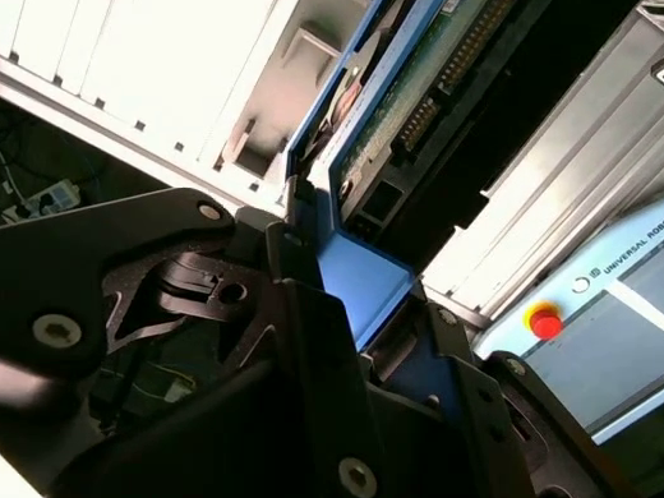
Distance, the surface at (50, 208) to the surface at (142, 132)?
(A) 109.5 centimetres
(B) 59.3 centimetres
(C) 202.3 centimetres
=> A
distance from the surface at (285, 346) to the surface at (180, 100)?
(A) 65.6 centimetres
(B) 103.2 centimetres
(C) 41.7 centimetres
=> C
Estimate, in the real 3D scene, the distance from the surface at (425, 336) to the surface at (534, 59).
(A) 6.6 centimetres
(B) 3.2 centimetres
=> A
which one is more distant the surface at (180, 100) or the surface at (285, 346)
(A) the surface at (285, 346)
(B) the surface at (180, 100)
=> B
